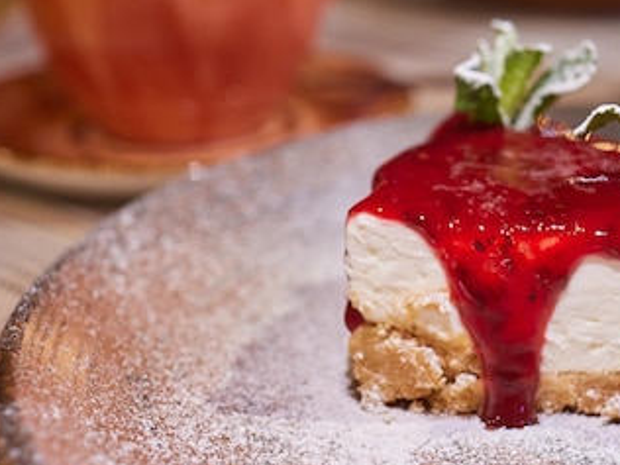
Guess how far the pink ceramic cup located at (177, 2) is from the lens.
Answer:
0.58 m
